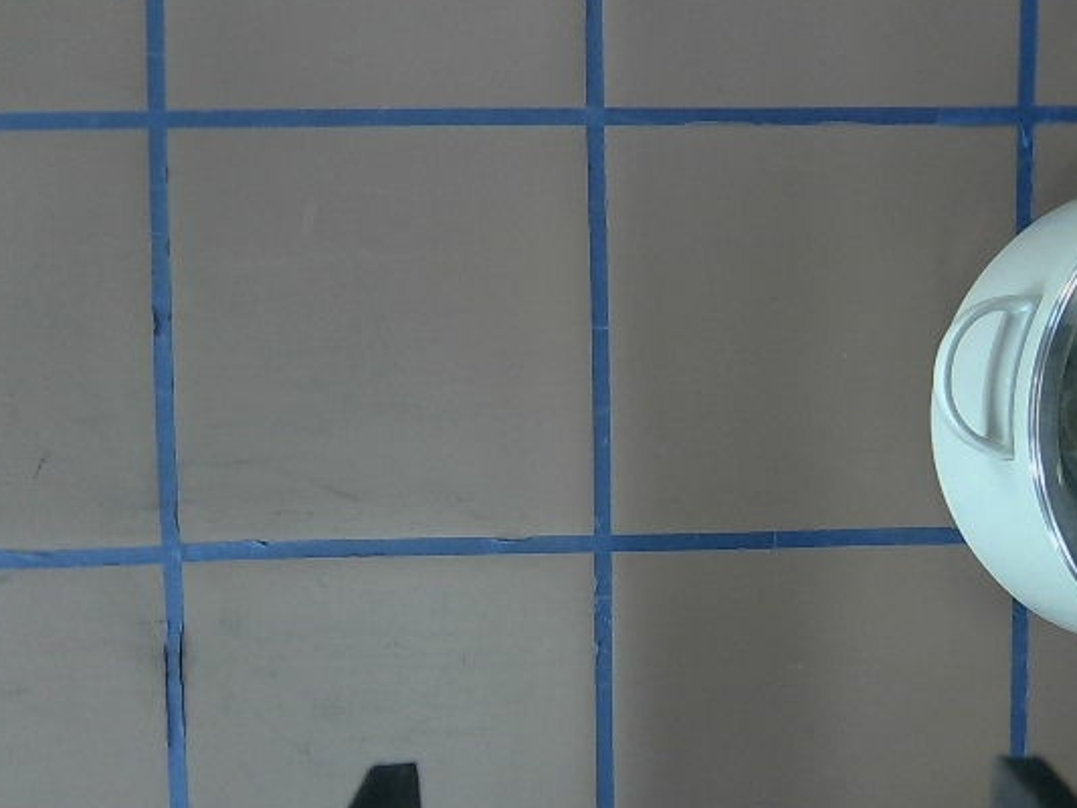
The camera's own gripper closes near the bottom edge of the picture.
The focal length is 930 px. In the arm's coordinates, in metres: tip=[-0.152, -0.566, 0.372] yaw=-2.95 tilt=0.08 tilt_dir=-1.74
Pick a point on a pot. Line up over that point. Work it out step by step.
Pot: at (1005, 506)
Where the gripper would land: (630, 527)
Error right in the image ≈ 0.171 m
Error up in the image ≈ 0.020 m
Image right, in the arm's axes = (cos(yaw), sin(yaw)) = (cos(-2.95), sin(-2.95)) = (-0.982, -0.190)
Image up, in the arm's axes = (-sin(yaw), cos(yaw)) = (0.190, -0.982)
Move = error right · image right + error up · image up = 0.171 · (-0.982, -0.190) + 0.020 · (0.190, -0.982) = (-0.164, -0.052) m
Goal = tip + move = (-0.152, -0.566) + (-0.164, -0.052) = (-0.316, -0.618) m
Length of the move = √((-0.164)² + (-0.052)²) = 0.172 m
Lined up before the move (within 0.02 m)? 0.172 ≥ 0.02, so no
